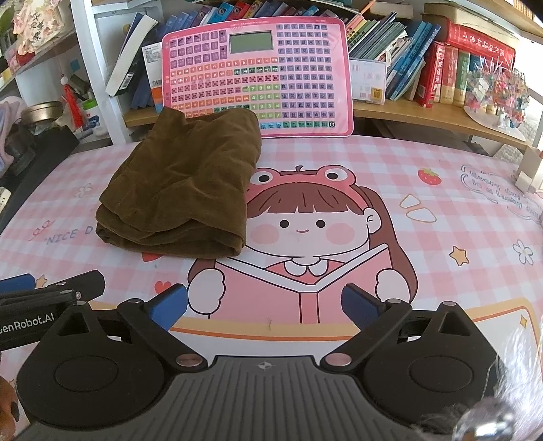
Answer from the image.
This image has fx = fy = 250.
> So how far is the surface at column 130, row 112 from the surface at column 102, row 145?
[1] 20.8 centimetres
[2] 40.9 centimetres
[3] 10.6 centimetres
[3]
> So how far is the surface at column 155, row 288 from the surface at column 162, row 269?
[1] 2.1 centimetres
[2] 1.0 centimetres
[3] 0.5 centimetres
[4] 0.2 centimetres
[1]
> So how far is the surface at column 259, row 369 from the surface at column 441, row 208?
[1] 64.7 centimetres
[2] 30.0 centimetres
[2]
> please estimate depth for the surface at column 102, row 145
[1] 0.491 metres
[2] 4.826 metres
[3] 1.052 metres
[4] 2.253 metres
[1]
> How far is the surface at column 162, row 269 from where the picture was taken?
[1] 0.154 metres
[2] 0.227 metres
[2]
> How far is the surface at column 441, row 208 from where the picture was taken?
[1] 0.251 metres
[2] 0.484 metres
[1]
